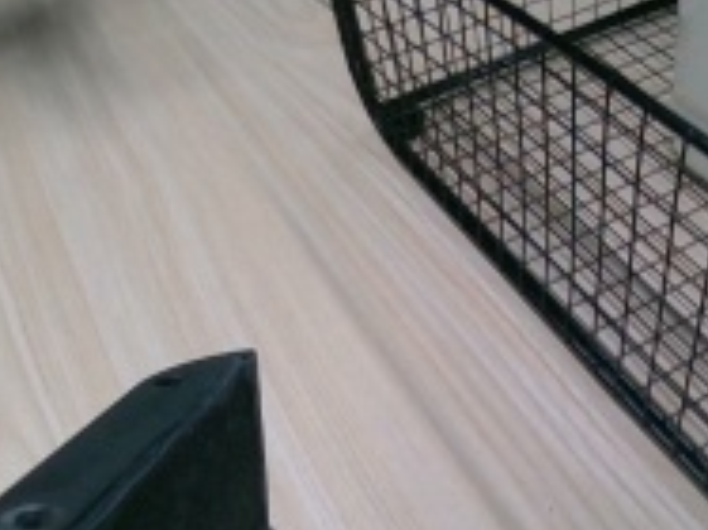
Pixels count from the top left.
- the point at (365, 77) z-depth: 13.3 inches
- the point at (611, 361) z-depth: 9.4 inches
- the point at (297, 5) z-depth: 18.0 inches
- the point at (497, 501) z-depth: 8.7 inches
- the point at (486, 353) z-depth: 10.3 inches
- the point at (554, 490) z-depth: 8.7 inches
- Euclidean distance the point at (554, 490) to the point at (486, 353): 2.2 inches
